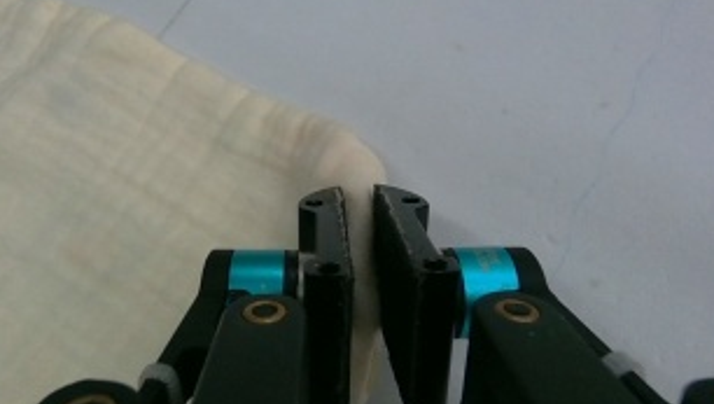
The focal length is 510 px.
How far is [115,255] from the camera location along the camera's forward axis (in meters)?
0.12

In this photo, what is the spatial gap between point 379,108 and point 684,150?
0.07 meters

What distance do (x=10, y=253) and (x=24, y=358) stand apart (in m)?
0.03

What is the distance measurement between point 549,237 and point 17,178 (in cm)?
14.2

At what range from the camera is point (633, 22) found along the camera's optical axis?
0.464 feet

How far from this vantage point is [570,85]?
135mm

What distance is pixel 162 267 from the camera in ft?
0.40

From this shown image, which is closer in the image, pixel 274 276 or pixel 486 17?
pixel 274 276

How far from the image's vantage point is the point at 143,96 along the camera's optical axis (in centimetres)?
14.4

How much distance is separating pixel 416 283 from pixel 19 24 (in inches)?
6.56

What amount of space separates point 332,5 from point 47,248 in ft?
0.35

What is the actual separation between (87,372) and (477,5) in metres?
0.14

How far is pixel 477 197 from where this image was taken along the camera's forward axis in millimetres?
123

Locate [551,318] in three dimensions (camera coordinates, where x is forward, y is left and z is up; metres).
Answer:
(0.070, -0.026, -0.016)

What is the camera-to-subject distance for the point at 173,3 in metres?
0.16

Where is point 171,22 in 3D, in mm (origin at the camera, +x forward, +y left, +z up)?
(156, 59, 57)

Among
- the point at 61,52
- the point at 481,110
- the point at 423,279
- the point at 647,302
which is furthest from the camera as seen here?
the point at 61,52

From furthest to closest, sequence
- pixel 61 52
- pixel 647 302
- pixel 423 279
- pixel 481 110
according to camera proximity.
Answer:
pixel 61 52 > pixel 481 110 > pixel 647 302 > pixel 423 279

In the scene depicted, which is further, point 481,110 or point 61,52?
point 61,52

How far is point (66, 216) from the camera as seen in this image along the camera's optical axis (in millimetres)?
129

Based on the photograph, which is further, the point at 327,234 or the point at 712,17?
the point at 712,17

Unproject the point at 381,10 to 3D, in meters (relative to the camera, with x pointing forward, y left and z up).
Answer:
(0.150, -0.007, 0.056)

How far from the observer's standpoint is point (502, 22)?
0.476 feet
